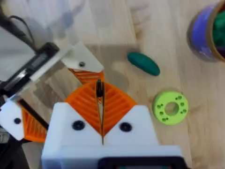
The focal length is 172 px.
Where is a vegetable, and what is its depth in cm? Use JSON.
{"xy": [143, 63], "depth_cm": 40.2}
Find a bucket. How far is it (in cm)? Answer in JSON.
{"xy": [203, 33], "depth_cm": 35.0}
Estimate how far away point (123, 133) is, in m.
0.14
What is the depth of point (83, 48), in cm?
24.6
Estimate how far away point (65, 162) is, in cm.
11.3
